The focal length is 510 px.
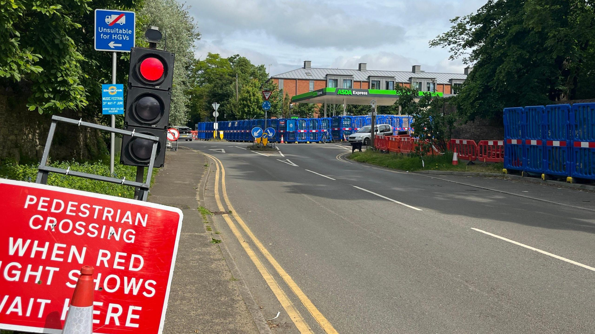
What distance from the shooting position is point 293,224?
9.81 m

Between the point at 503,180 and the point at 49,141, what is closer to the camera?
the point at 49,141

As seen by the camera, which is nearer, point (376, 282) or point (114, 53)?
point (376, 282)

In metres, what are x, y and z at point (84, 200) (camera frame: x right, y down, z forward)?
(-1.74, 0.27, 4.13)

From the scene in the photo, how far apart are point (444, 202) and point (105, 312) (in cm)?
1021

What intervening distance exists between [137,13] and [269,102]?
51.7ft

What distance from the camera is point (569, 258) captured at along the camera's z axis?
723 centimetres

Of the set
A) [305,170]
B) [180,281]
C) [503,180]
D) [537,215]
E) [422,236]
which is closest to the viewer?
[180,281]

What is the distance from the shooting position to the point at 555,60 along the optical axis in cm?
2269

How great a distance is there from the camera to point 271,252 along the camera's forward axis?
305 inches

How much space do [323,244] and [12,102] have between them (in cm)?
981

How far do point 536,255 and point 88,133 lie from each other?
15.7 m

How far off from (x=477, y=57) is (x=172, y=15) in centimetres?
1816

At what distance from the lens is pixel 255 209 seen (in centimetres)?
1160

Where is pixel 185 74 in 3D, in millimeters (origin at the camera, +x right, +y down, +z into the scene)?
(-7180, -5925, 32312)

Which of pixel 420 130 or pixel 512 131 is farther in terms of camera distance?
pixel 420 130

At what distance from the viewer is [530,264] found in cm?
696

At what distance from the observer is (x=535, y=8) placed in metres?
19.2

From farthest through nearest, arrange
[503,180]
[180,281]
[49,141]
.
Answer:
1. [503,180]
2. [180,281]
3. [49,141]

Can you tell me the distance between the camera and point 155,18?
29156mm

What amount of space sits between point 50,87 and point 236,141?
47.7 m

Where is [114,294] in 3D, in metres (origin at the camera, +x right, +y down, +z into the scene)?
(-1.43, 1.00, 3.96)

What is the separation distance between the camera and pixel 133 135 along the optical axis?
4.73m
